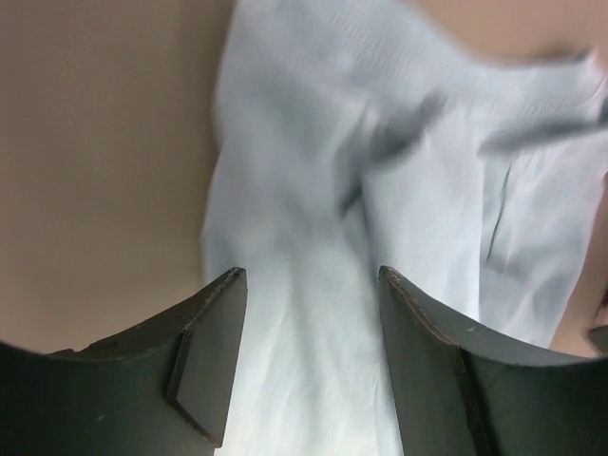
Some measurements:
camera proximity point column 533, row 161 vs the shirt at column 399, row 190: The shirt at column 399, row 190.
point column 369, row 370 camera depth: 8.3 inches.
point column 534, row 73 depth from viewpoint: 7.4 inches.
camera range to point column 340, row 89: 5.8 inches.
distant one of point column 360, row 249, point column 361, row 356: Point column 361, row 356.
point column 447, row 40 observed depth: 6.3 inches.
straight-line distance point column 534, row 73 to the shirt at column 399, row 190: 4.2 inches.
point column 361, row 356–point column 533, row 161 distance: 5.5 inches.
